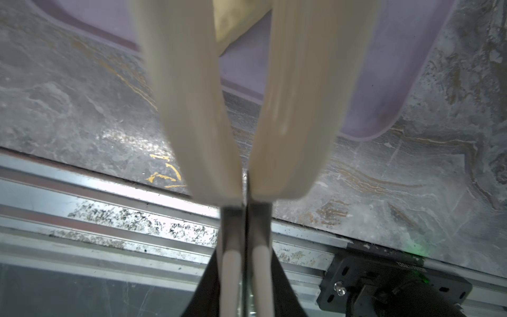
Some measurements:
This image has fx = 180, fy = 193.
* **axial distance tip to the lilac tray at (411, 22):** 106 mm
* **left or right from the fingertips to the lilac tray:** right
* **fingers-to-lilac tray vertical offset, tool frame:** up: 112 mm
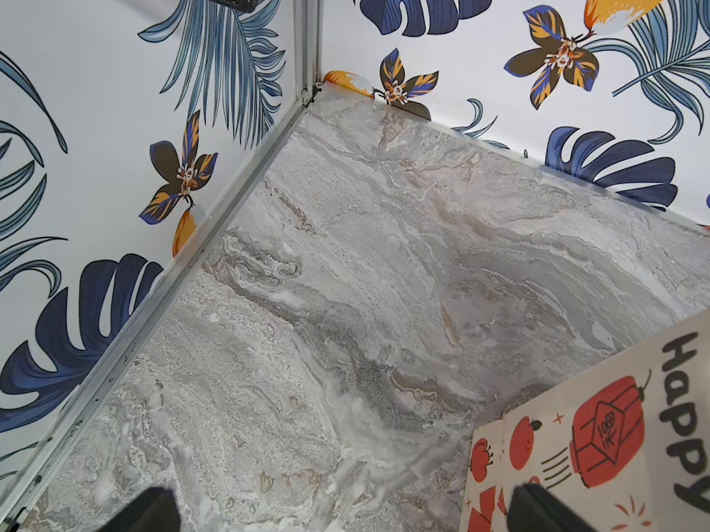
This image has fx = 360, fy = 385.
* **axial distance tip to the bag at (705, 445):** 40 mm
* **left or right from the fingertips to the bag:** right
